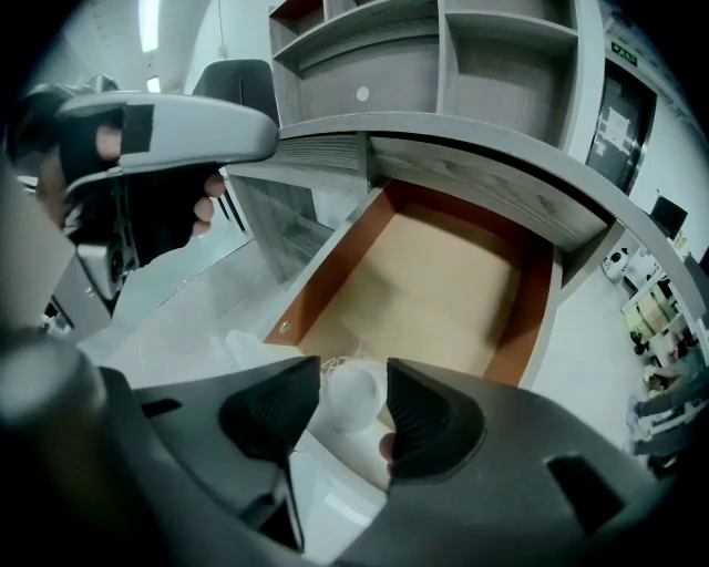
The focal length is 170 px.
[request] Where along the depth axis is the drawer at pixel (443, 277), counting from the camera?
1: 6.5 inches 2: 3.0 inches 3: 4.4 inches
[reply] 1
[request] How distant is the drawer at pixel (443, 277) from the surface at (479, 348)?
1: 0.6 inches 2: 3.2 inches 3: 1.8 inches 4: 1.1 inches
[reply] 2
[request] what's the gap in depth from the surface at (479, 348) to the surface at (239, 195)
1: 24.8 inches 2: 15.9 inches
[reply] 2
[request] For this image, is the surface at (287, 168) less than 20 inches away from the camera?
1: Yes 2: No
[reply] 1
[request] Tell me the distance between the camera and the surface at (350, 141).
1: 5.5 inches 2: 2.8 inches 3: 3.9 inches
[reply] 1
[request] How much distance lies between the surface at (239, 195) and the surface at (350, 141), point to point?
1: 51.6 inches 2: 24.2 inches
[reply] 2
